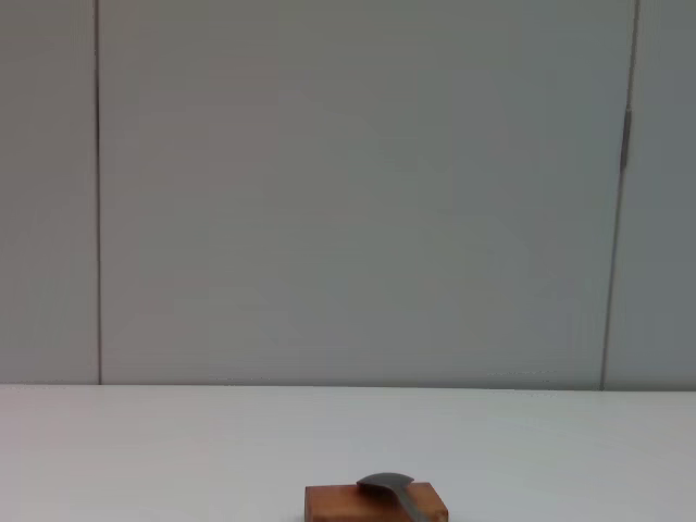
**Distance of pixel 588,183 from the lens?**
52 cm

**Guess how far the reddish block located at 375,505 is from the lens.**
29 cm

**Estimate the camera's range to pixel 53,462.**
37 cm

